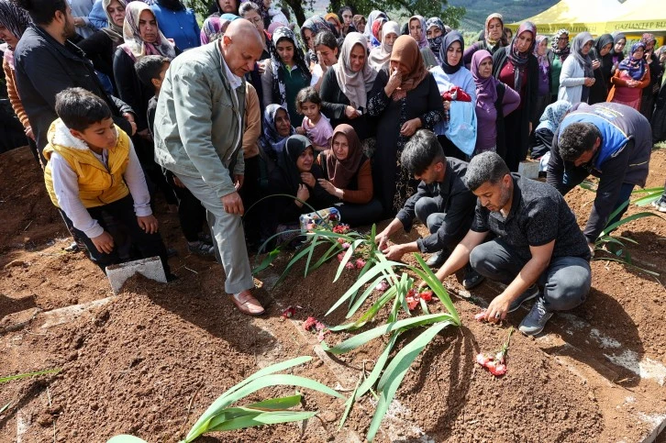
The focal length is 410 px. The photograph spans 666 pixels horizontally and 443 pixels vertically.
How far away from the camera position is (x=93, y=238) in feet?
7.61

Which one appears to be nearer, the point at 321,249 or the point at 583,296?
the point at 583,296

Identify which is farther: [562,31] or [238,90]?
[562,31]

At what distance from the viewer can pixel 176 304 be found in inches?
92.2

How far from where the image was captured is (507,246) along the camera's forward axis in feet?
7.68

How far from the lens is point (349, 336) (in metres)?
2.14

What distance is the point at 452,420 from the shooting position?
1671mm

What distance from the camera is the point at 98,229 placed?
2316mm

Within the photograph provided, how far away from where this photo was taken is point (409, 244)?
2.54 meters

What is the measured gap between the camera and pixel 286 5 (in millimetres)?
11078

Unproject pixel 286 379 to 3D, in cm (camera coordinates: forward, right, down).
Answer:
(147, -17, 56)

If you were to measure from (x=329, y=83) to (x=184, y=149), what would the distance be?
1614mm

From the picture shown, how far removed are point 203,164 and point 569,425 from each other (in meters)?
1.96

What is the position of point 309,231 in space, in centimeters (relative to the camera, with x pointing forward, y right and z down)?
(276, -16, 7)

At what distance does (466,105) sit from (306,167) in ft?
4.81

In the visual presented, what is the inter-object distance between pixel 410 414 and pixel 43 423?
152 centimetres

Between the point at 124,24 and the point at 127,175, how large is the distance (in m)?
1.48

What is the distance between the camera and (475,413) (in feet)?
5.45

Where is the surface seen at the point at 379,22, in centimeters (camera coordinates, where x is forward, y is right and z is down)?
(471, 53, -228)

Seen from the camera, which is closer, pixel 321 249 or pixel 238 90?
pixel 238 90

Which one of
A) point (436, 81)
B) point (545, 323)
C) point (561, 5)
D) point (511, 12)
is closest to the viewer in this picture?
point (545, 323)

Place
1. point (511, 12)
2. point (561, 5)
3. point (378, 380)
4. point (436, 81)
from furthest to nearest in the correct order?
1. point (511, 12)
2. point (561, 5)
3. point (436, 81)
4. point (378, 380)

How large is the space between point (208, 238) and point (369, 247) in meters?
1.36
